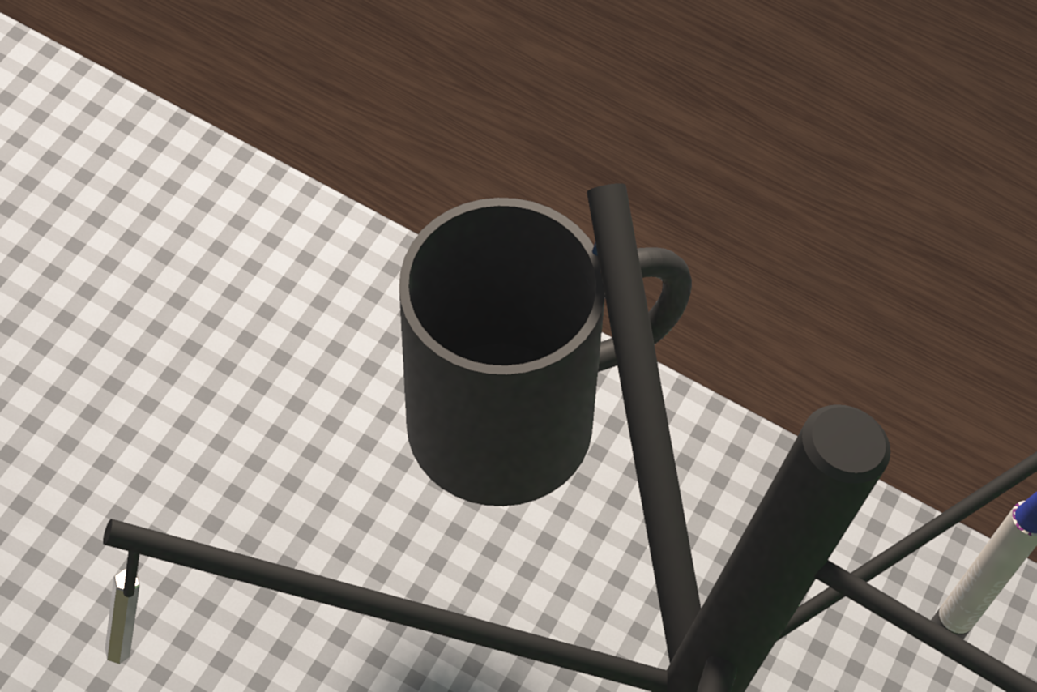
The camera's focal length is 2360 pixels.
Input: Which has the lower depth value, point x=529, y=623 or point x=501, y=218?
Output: Point x=501, y=218
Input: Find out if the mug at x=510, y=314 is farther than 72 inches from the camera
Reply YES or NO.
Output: NO
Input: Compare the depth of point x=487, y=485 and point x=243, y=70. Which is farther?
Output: Point x=243, y=70
